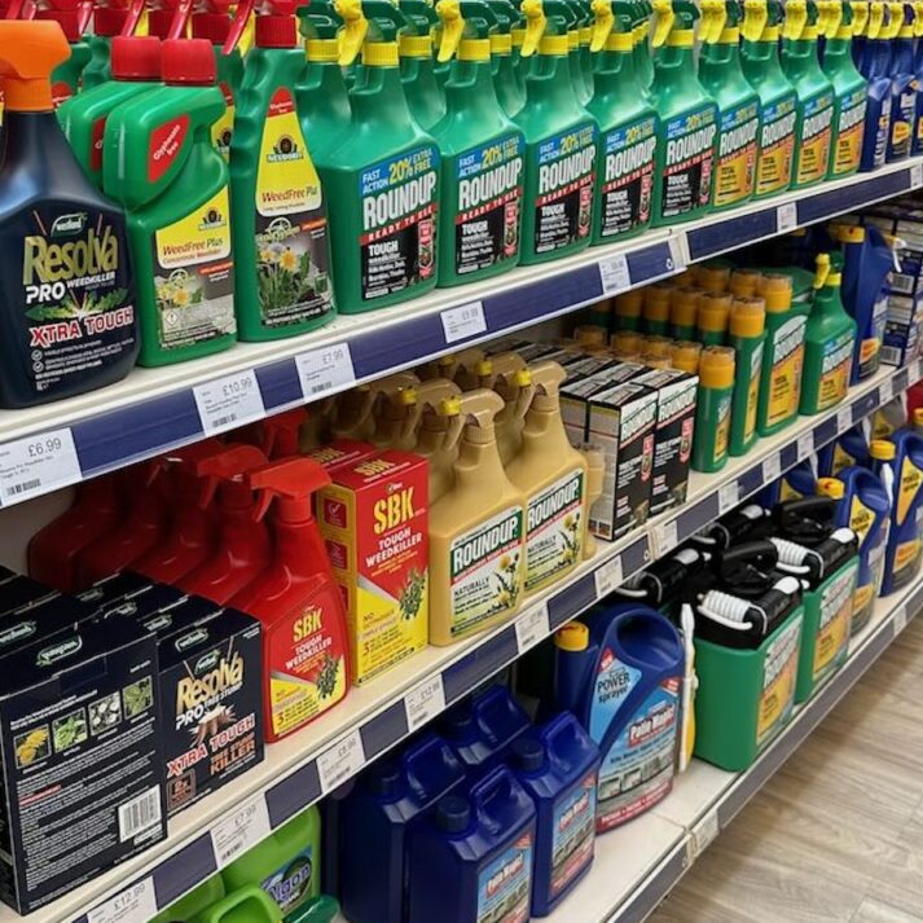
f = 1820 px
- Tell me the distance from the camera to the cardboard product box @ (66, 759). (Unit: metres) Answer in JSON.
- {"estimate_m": 1.36}
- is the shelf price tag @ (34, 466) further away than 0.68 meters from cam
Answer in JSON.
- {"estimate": true}
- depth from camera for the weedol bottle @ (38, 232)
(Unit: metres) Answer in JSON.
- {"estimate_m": 1.27}
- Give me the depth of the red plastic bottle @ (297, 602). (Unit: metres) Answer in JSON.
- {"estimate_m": 1.58}
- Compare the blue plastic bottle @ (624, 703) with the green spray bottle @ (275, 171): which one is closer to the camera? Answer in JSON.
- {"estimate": "green spray bottle"}
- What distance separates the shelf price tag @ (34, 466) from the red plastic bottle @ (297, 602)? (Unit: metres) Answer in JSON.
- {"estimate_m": 0.38}
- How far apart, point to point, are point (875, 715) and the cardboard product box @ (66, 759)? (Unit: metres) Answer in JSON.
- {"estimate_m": 1.82}
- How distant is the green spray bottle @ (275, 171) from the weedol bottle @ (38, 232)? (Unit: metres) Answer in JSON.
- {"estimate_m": 0.24}
